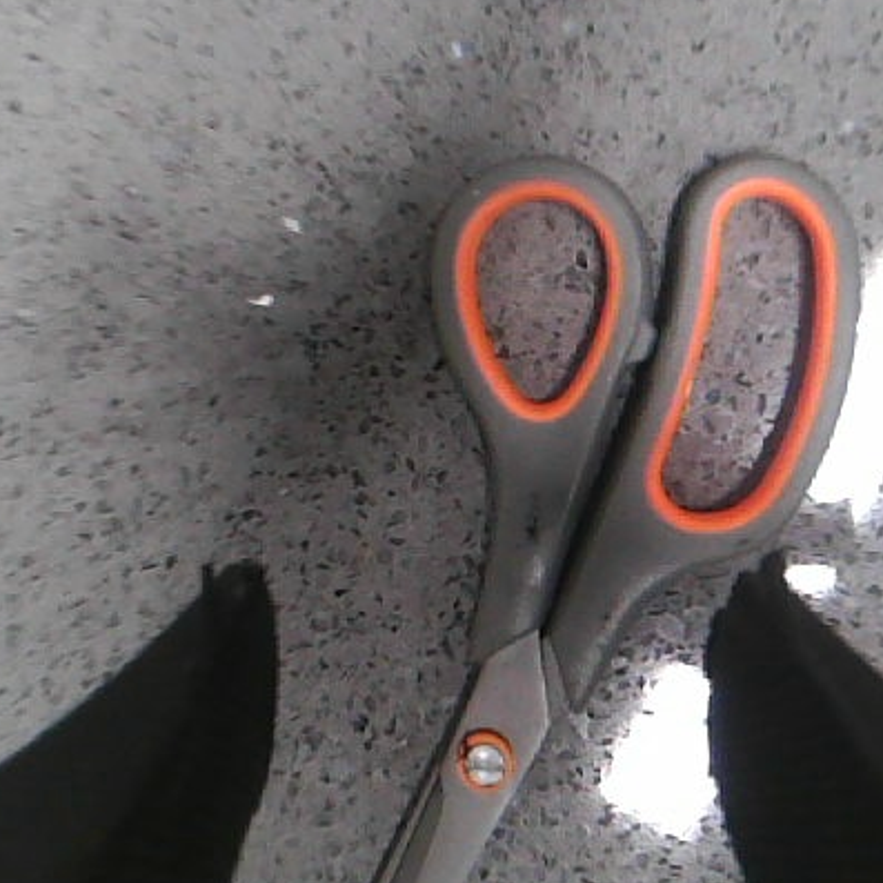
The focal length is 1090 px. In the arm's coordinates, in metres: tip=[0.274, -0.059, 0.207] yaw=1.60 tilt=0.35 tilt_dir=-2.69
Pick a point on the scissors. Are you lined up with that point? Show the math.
Scissors: at (643, 370)
Going straight down, the gripper lands at: (552, 501)
Gap right in the picture ~ 0.015 m
Gap up in the picture ~ 0.025 m
Picture right, in the arm's axes = (cos(yaw), sin(yaw)) = (cos(1.60), sin(1.60)) = (-0.029, 1.000)
Picture up, in the arm's axes = (-sin(yaw), cos(yaw)) = (-1.000, -0.029)
Move = gap right * picture right + gap up * picture up = 0.015 * (-0.029, 1.000) + 0.025 * (-1.000, -0.029) = (-0.025, 0.014) m
Goal = tip + move = (0.274, -0.059) + (-0.025, 0.014) = (0.249, -0.045) m
Length of the move = sqrt((-0.025)**2 + 0.014**2) = 0.029 m
Lined up (within 0.02 m)? 0.029 >= 0.02, so no
